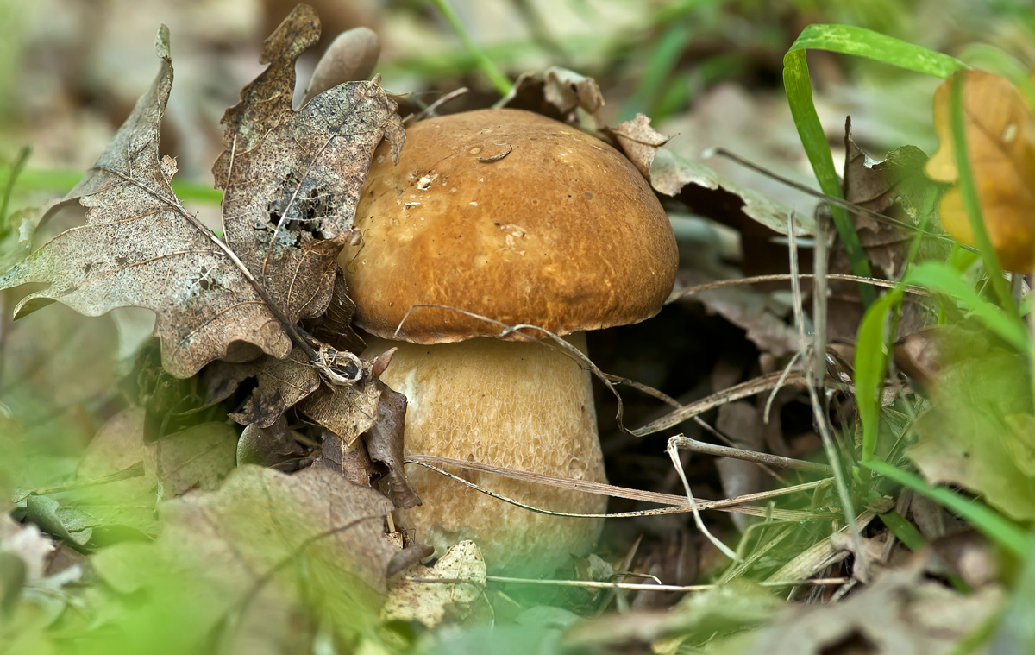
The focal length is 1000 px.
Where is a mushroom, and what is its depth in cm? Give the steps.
Location: (506, 271)
Endpoints: (500, 569), (506, 109)
Apparent span = √((506 − 500)² + (569 − 109)²) = 460 px
Actual span ≈ 12.1 cm
Distance from the camera = focal length × actual span ÷ apparent span = 1000 × 12.1 ÷ 460 = 26.3 cm
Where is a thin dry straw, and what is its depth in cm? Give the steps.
Location: (622, 493)
Endpoints: (404, 462), (824, 514)
Apparent span = √((824 − 404)² + (514 − 462)²) = 423 px
Actual span ≈ 11.2 cm
Distance from the camera = focal length × actual span ÷ apparent span = 1000 × 11.2 ÷ 423 = 26.5 cm
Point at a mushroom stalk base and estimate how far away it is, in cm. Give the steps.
Location: (502, 434)
Endpoints: (450, 343), (555, 567)
Apparent span = √((555 − 450)² + (567 − 343)²) = 247 px
Actual span ≈ 6.8 cm
Distance from the camera = focal length × actual span ÷ apparent span = 1000 × 6.8 ÷ 247 = 27.5 cm
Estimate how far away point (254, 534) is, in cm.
21.8
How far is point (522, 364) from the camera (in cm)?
27.7
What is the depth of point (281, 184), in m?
0.265
